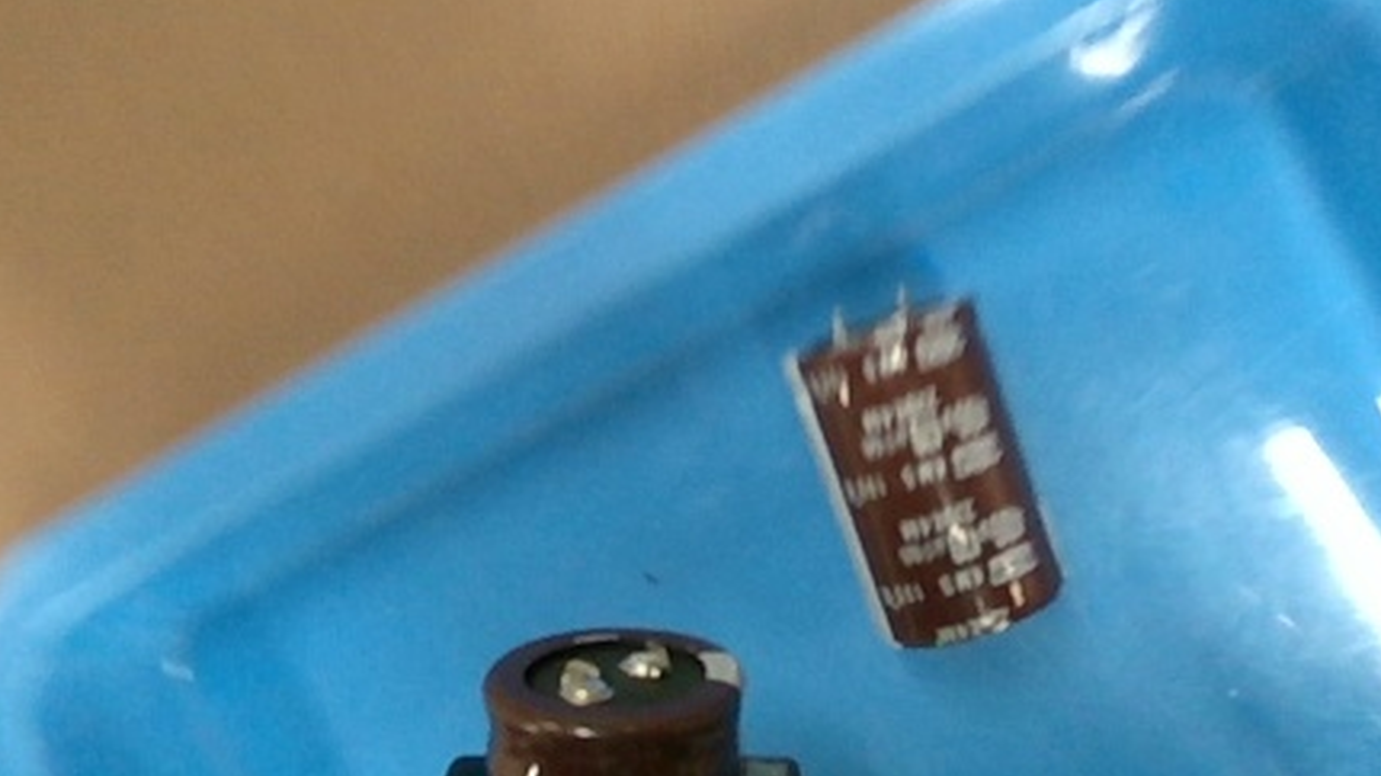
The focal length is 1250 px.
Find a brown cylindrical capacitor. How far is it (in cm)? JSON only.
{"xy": [613, 726], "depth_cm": 13.2}
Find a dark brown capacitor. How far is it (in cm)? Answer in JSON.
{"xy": [905, 408], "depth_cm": 17.2}
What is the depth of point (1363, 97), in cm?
16.6
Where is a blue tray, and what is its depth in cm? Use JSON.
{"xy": [1347, 735], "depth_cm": 19.5}
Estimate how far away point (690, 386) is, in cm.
20.7
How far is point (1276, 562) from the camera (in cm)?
19.3
